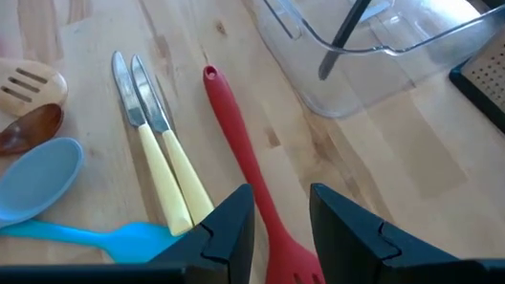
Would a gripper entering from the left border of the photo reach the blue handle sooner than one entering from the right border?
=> Yes.
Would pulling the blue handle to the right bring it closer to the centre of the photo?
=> Yes.
